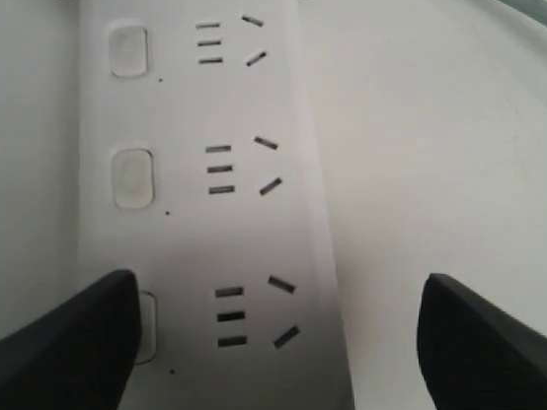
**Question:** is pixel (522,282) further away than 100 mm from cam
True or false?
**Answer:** True

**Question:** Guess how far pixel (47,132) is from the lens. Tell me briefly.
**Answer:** Pixel (47,132) sits about 173 mm away.

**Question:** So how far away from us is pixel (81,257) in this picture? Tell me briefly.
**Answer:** 135 mm from the camera.

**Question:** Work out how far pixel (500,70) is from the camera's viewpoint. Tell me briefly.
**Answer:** 183 mm from the camera.

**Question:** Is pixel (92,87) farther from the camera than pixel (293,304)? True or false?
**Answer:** True

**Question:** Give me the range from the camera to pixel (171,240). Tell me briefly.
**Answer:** It's about 136 mm away.

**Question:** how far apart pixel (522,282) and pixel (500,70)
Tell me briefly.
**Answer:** Somewhere around 79 mm.

